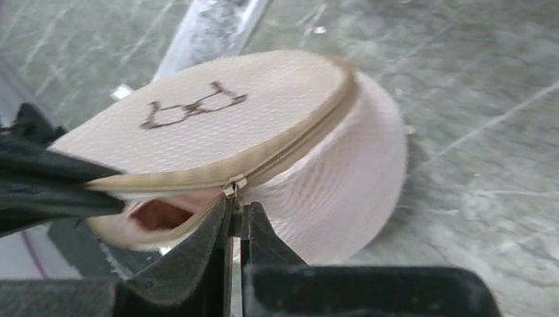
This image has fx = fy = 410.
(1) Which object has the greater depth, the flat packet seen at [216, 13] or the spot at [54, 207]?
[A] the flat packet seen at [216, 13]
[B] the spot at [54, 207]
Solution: A
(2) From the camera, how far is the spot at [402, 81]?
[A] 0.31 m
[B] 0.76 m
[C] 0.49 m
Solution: A
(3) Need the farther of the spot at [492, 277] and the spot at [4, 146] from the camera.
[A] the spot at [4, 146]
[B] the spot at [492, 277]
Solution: B
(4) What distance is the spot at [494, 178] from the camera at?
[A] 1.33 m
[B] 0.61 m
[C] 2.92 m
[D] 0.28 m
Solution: D
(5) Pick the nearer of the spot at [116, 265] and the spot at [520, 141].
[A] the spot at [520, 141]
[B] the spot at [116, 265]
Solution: A
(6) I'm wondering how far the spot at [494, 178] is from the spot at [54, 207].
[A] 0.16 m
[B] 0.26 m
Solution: B
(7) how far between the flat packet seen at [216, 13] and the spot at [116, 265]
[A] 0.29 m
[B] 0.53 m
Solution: A
